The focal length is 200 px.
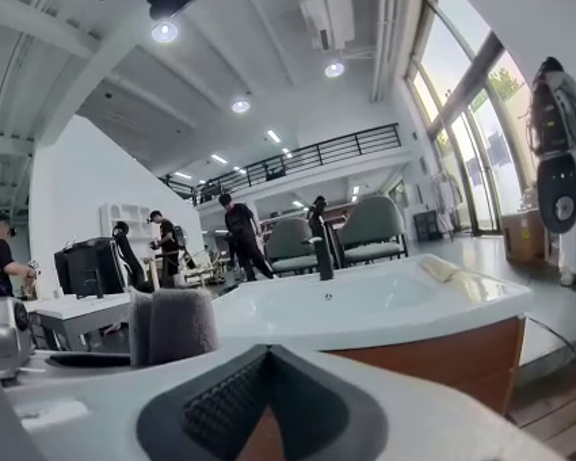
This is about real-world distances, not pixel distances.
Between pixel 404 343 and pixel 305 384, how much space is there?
202 mm

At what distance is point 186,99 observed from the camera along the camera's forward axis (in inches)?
177.68

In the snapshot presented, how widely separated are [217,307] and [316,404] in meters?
0.46

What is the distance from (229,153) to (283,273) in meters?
5.82

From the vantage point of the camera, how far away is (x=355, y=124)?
5.84m

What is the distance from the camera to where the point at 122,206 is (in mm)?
3064

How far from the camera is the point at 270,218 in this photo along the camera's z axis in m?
6.76

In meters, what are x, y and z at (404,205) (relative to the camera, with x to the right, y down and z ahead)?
(3.523, -0.780, 5.824)

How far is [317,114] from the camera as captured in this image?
5.75 metres

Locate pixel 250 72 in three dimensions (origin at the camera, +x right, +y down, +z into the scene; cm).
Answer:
(-88.4, -400.4, 444.7)

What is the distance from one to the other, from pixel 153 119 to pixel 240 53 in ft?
9.34

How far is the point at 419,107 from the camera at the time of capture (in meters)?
4.47

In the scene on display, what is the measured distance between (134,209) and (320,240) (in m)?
4.16

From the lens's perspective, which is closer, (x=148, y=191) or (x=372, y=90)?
(x=148, y=191)

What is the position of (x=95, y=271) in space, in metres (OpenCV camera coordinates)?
(-1.176, 0.241, 0.939)

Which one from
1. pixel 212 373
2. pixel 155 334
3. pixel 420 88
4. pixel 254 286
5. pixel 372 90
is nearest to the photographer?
pixel 212 373

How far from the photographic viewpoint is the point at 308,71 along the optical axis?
4.77 m

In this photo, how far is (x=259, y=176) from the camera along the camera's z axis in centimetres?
668.4

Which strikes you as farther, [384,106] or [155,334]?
[384,106]

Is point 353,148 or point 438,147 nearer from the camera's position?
point 438,147

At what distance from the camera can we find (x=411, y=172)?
548.8 centimetres

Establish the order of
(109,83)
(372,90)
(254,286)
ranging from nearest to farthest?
1. (254,286)
2. (109,83)
3. (372,90)

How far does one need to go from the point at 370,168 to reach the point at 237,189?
13.846ft
